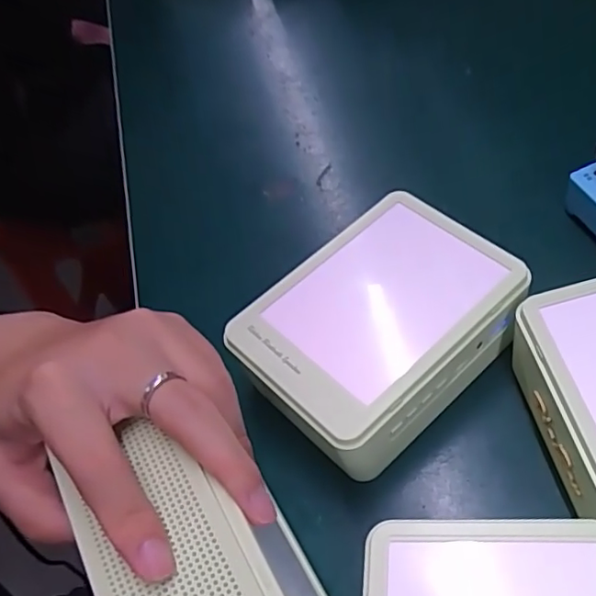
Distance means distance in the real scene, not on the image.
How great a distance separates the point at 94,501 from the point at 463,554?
5.46 inches

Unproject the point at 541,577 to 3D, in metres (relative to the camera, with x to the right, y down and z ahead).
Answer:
(0.096, 0.111, 0.200)

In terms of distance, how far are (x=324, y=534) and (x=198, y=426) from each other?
0.117 m

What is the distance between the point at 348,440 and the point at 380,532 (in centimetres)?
4.6

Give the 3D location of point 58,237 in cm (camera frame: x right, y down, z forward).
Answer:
(-34.1, -7.8, 92.7)

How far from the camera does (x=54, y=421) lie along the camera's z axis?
200 millimetres

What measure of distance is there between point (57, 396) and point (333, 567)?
0.151 meters

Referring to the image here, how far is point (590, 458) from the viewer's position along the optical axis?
220 millimetres

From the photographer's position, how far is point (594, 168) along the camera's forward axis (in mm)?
352

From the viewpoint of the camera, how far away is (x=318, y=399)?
10.67 inches

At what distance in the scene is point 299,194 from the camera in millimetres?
540

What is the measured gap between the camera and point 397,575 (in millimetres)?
213

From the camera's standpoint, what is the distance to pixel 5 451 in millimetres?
230

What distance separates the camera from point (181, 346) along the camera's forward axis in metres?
0.228

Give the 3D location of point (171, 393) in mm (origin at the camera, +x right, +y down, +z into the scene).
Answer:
(-43, 35, 208)

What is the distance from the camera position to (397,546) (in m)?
0.218
